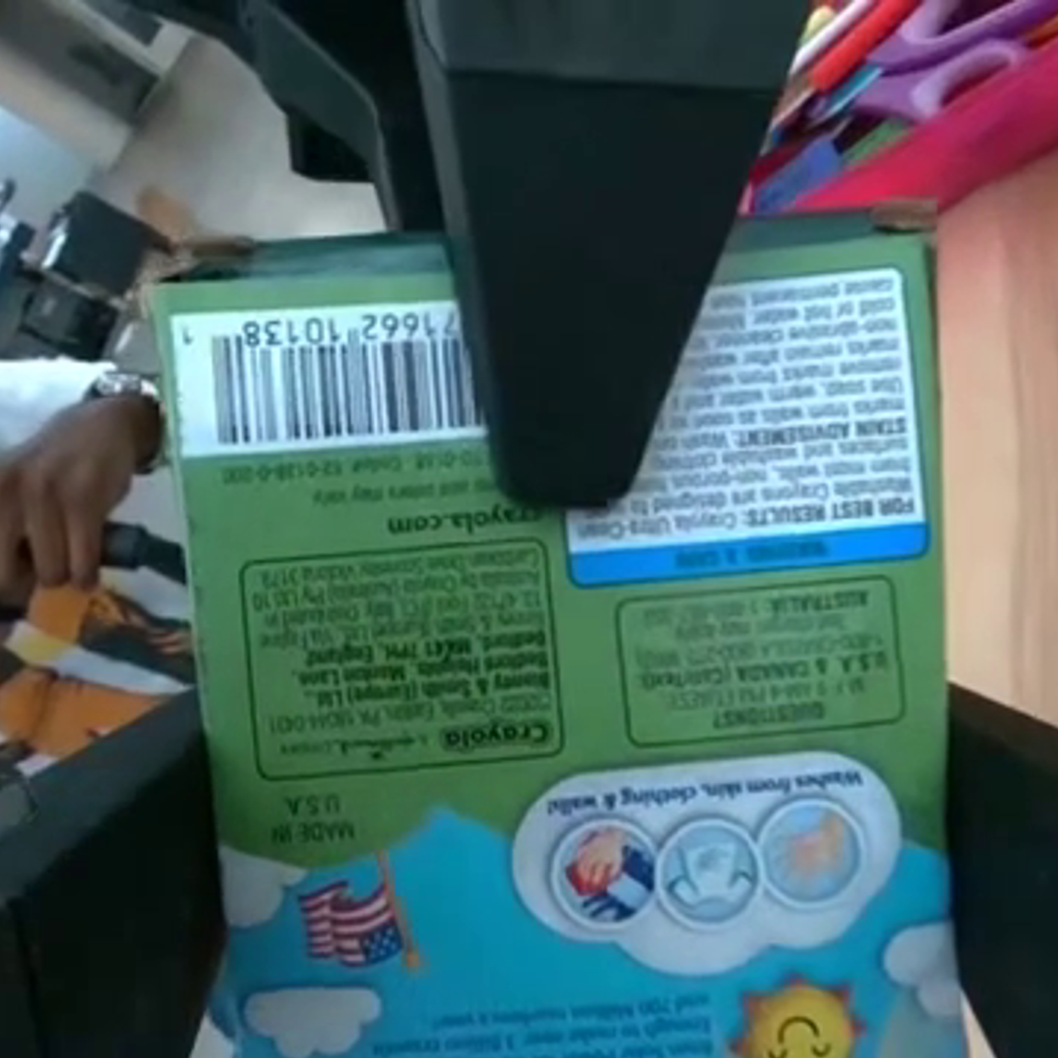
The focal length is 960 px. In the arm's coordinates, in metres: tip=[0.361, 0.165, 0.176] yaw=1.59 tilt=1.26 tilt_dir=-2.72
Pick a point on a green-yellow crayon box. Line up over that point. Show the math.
Green-yellow crayon box: at (573, 723)
Spot straight below the gripper: (560, 697)
Offset right in the image ~ 0.015 m
Offset up in the image ~ -0.014 m
Image right, in the arm's axes = (cos(yaw), sin(yaw)) = (cos(1.59), sin(1.59)) = (-0.019, 1.000)
Image up, in the arm's axes = (-sin(yaw), cos(yaw)) = (-1.000, -0.019)
Move = offset right * image right + offset up * image up = 0.015 * (-0.019, 1.000) + (-0.014) * (-1.000, -0.019) = (0.014, 0.015) m
Goal = tip + move = (0.361, 0.165) + (0.014, 0.015) = (0.375, 0.180) m
Length of the move = sqrt(0.014**2 + 0.015**2) = 0.021 m
Lined up to begin with (within 0.02 m)? 0.021 >= 0.02, so no
